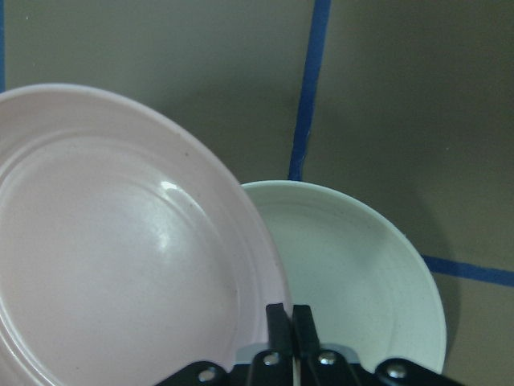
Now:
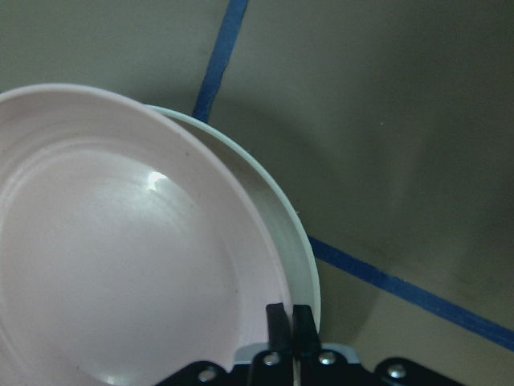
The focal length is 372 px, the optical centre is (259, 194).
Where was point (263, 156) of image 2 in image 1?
[355, 197]
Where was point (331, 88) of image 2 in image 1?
[399, 132]
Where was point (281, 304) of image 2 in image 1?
on the gripper
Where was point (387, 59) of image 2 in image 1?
[438, 100]
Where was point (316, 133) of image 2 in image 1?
[395, 169]
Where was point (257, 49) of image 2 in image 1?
[331, 117]
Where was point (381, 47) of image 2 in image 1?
[431, 93]
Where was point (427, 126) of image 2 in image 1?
[484, 142]
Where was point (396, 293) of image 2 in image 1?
[496, 281]
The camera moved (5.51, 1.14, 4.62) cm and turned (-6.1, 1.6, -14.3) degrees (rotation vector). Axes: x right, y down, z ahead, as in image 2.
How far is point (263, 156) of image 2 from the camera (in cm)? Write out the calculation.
Match in image 1: (355, 197)
Lens distortion: small
With the camera's turn undone = (355, 197) rotated by (6.1, -1.6, 14.3) degrees = (345, 180)
Disparity in x = 345 - 263 = 82 px
Pixels from centre = 345 - 259 = 86 px
Depth = (focal length * move right - pixels from centre * move ahead) / disparity = (372 * 5.51 - 86 * 4.62) / 82 = (2049.72 - 397.32) / 82 = 1652.4 / 82 = 20.2 cm
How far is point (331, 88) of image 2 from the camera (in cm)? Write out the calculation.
Match in image 1: (399, 132)
Lens distortion: small
With the camera's turn undone = (399, 132) rotated by (6.1, -1.6, 14.3) degrees = (406, 128)
Disparity in x = 406 - 331 = 75 px
Pixels from centre = 406 - 259 = 147 px
Depth = (focal length * move right - pixels from centre * move ahead) / disparity = (372 * 5.51 - 147 * 4.62) / 75 = (2049.72 - 679.14) / 75 = 1370.58 / 75 = 18.3 cm
